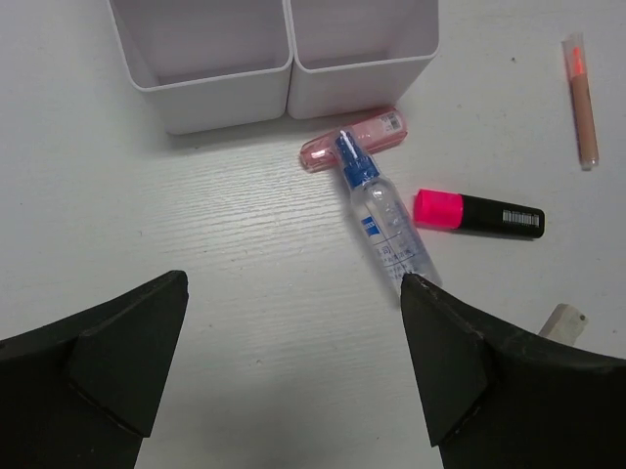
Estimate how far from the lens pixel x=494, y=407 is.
0.074 meters
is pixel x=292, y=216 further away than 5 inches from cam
Yes
